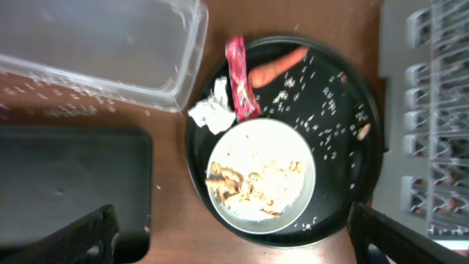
Want the shallow black tray at (344,172) closer to the image centre? Push it from which side, left or right?
Right
Would the test x < width / 2 evaluate to true for the shallow black tray at (344,172)?
No
